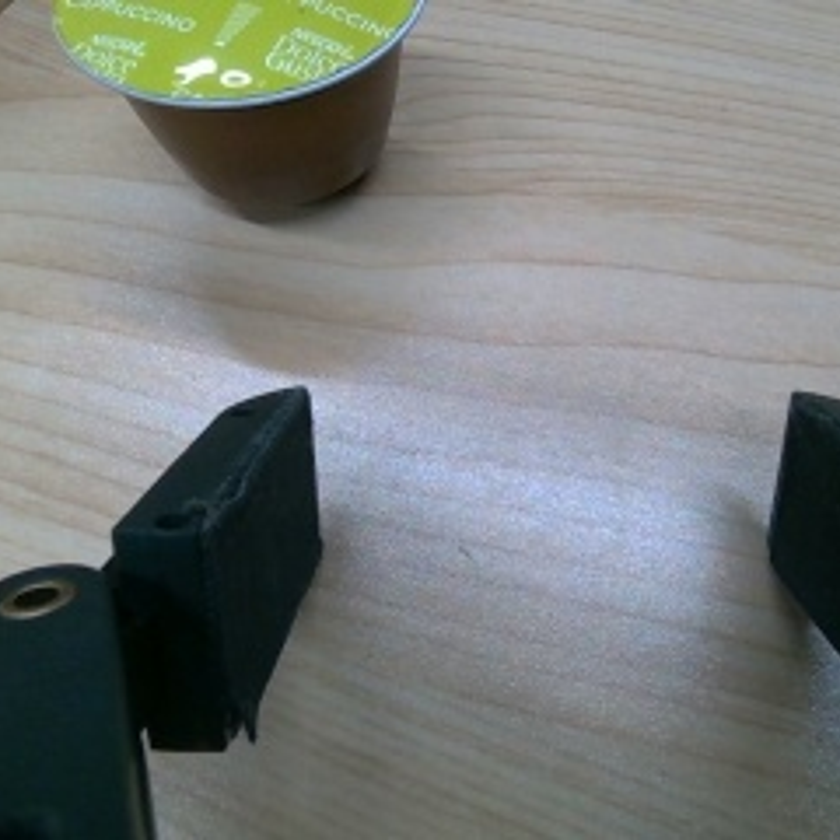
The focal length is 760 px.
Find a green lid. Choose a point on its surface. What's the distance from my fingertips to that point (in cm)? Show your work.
Where the fingertips would meet: at (545, 463), depth ~ 11.2 cm
Green lid: at (201, 54), depth ~ 10.0 cm
Ahead = object depth - fingertip depth = 10.0 - 11.2 = -1.2 cm
Right of the fingertips ~ -4.6 cm
Down from the fingertips ~ -5.5 cm
Total distance = sqrt(ahead**2 + right**2 + down**2) = sqrt((-1.2)**2 + (-4.6)**2 + (-5.5)**2) = 7.3 cm
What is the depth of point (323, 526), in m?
0.107
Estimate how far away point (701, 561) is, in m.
0.105
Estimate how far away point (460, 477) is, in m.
0.111
